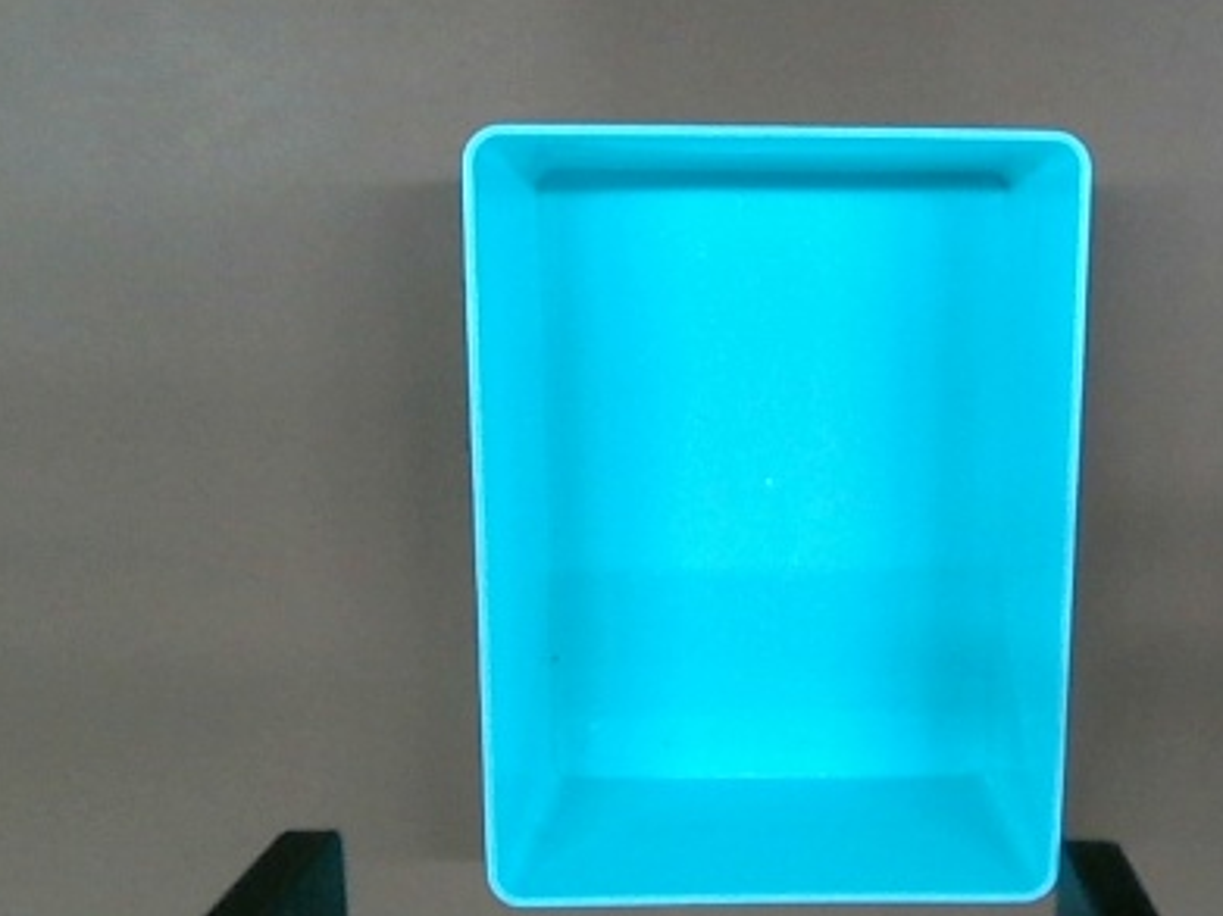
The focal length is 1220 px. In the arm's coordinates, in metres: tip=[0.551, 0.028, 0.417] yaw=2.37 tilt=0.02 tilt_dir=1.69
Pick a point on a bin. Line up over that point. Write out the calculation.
Bin: pixel (777, 139)
Spot straight below the gripper: (750, 440)
Gap right in the picture ≈ 0.014 m
Gap up in the picture ≈ 0.131 m
Picture right, in the arm's axes = (cos(yaw), sin(yaw)) = (cos(2.37), sin(2.37)) = (-0.717, 0.697)
Picture up, in the arm's axes = (-sin(yaw), cos(yaw)) = (-0.697, -0.717)
Move = gap right × picture right + gap up × picture up = 0.014 × (-0.717, 0.697) + 0.131 × (-0.697, -0.717) = (-0.101, -0.084) m
Target = tip + move = (0.551, 0.028) + (-0.101, -0.084) = (0.450, -0.056) m
Distance to move = √((-0.101)² + (-0.084)²) = 0.131 m
Lined up before the move (within 0.02 m)? 0.131 ≥ 0.02, so no
